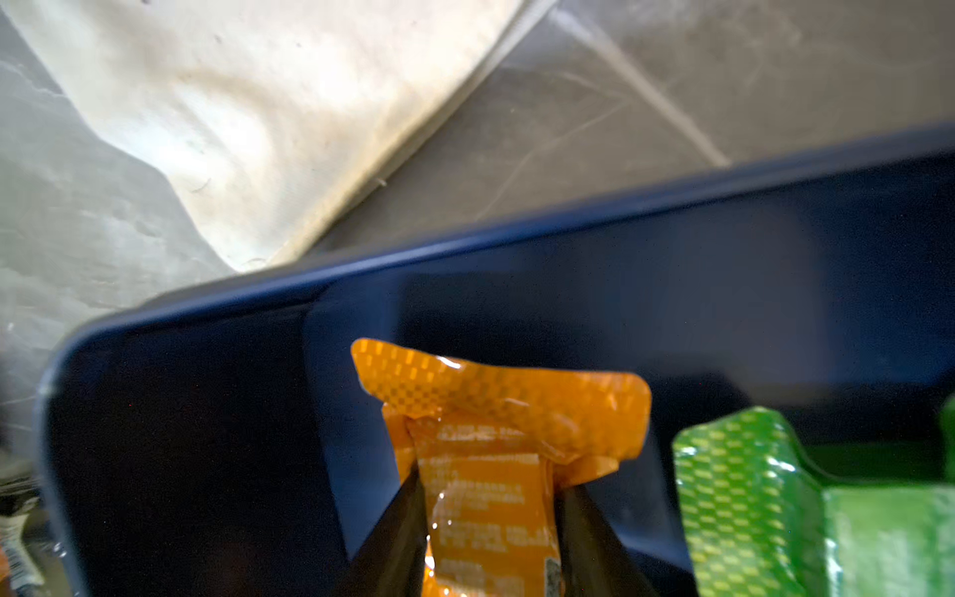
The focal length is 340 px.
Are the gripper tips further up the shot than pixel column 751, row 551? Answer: Yes.
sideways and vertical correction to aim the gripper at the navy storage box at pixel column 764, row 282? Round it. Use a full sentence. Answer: The in-plane displacement between the gripper axis and the navy storage box amounts to 3 inches to the right and 2 inches up.
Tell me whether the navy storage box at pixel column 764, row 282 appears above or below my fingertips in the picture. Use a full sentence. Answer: In the picture, the navy storage box at pixel column 764, row 282 is above the fingertips.
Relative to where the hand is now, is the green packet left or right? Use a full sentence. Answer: In this image, the green packet sits on the gripper's right.
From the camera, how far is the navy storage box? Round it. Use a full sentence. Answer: The z-distance from the camera to the navy storage box is 3 inches.
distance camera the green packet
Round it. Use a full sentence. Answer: The range from the camera to the green packet is 3 inches.
